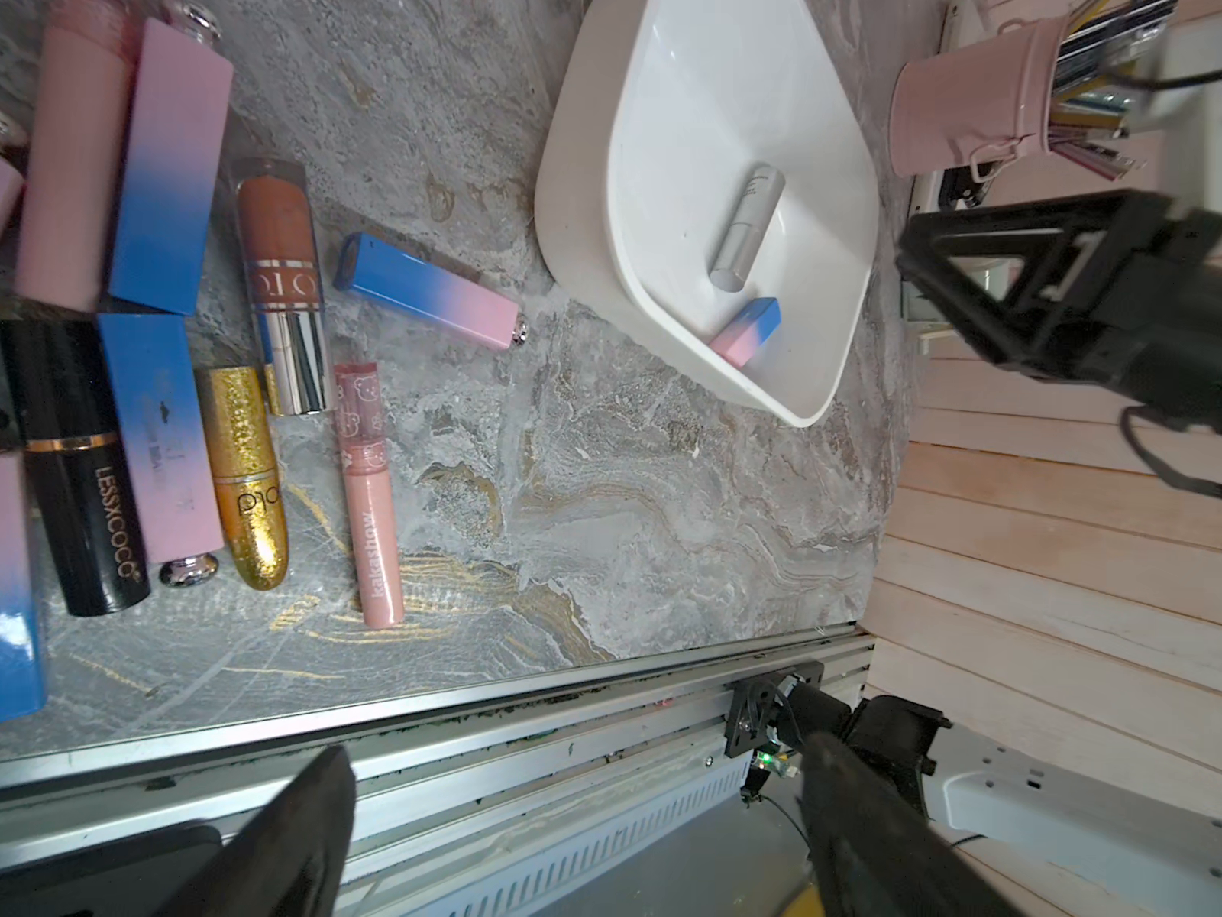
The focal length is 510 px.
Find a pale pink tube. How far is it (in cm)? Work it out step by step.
Location: (360, 406)
Edges: (355, 363), (382, 627)
Size in pixels = √((382 - 355)² + (627 - 363)²) = 265 px
Real size ≈ 10.1 cm
Depth = focal length · real size / size in pixels = 510 · 10.1 / 265 = 19.4 cm
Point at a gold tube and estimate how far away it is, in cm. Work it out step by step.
Location: (233, 412)
Edges: (224, 368), (267, 589)
Size in pixels = √((267 - 224)² + (589 - 368)²) = 225 px
Real size ≈ 7.1 cm
Depth = focal length · real size / size in pixels = 510 · 7.1 / 225 = 16.1 cm
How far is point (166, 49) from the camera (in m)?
0.14
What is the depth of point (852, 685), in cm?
70.3
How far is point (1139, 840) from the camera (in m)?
0.33
